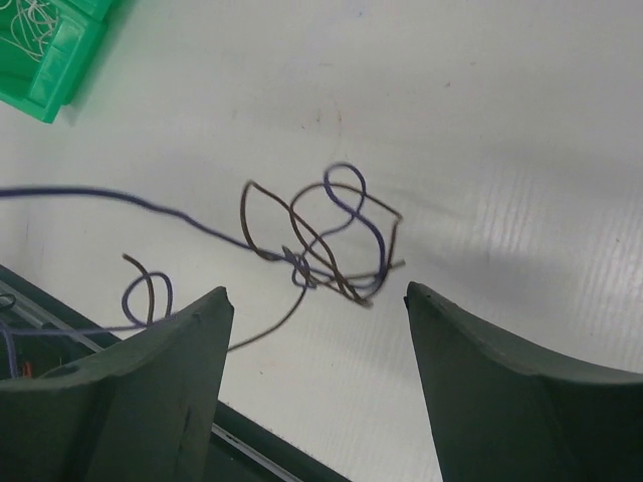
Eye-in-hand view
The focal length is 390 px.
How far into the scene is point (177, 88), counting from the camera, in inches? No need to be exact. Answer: Approx. 13 inches
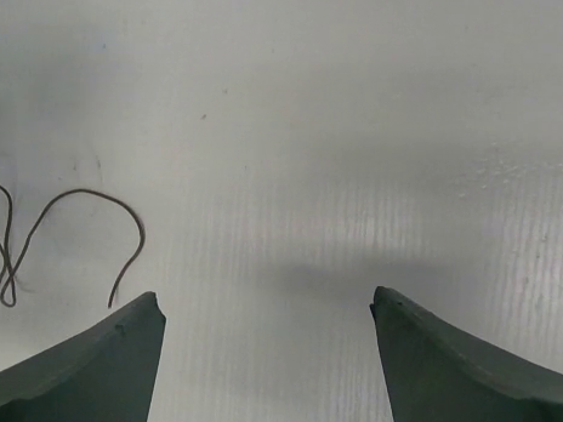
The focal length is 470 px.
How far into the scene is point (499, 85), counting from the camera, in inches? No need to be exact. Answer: Approx. 8 inches
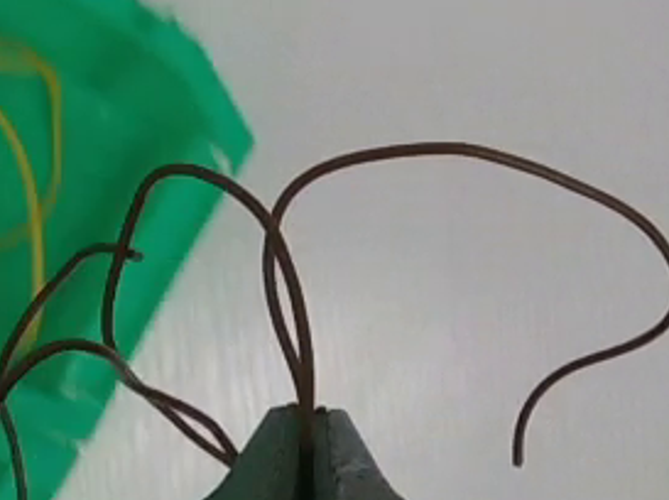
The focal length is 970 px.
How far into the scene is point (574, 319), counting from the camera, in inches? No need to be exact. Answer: Approx. 16 inches
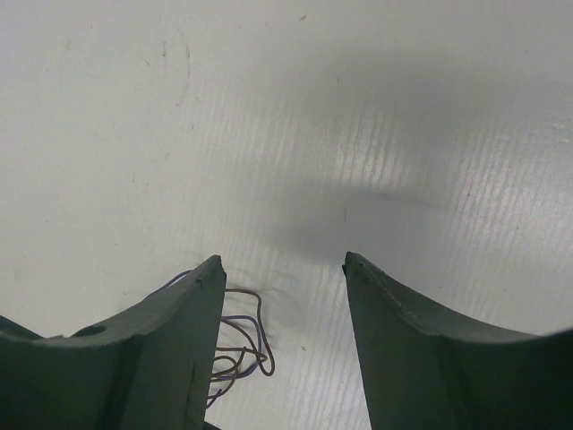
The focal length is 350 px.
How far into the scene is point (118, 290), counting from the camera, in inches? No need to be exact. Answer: Approx. 10 inches
